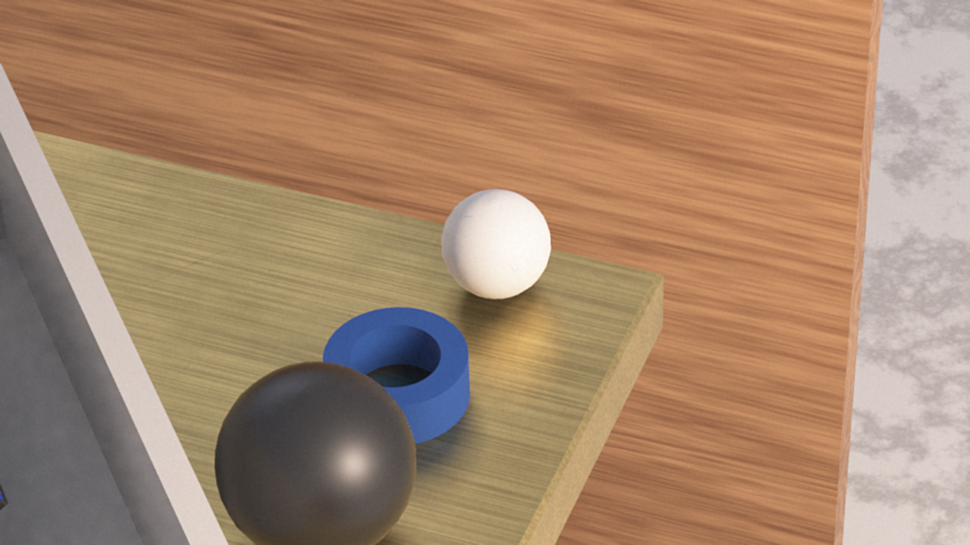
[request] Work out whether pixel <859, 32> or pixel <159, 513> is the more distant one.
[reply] It would be pixel <859, 32>.
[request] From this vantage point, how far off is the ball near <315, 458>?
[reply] About 943 mm.
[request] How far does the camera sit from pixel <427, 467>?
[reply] Somewhere near 1020 mm.
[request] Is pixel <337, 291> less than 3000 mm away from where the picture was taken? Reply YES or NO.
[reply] YES.
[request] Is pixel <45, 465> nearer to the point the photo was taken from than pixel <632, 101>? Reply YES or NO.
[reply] YES.
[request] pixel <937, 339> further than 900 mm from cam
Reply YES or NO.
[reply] YES.
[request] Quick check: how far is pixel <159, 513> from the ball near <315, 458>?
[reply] It comes to 52 mm.
